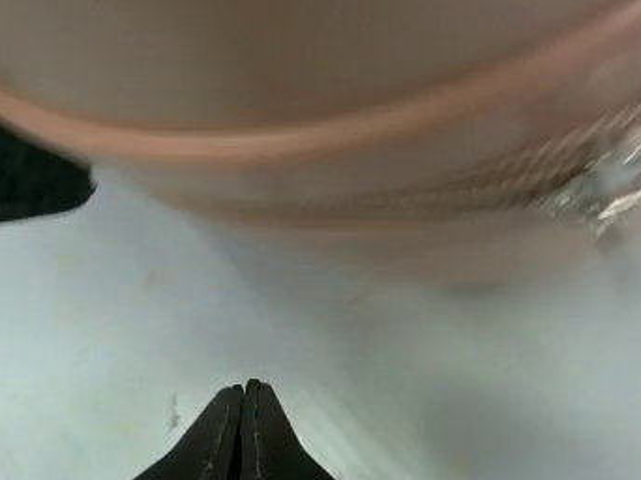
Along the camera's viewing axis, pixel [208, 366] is 23.1 cm out.
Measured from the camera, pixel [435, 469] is 19.9 cm away.
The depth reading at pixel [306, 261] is 22.8 cm.
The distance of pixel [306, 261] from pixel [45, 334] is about 10.1 cm.
